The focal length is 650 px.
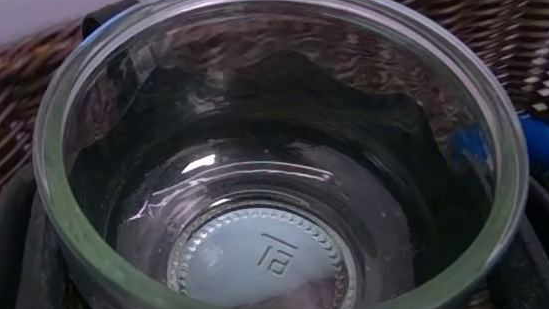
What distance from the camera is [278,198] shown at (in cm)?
14.3

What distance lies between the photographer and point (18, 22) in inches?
8.40

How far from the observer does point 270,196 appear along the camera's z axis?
0.143 m

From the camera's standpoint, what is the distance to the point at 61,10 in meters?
0.216

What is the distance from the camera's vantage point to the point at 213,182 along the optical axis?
142 millimetres

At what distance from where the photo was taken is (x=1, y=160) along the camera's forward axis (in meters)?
0.224

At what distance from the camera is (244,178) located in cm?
14.3

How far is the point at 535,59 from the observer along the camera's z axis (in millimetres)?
310
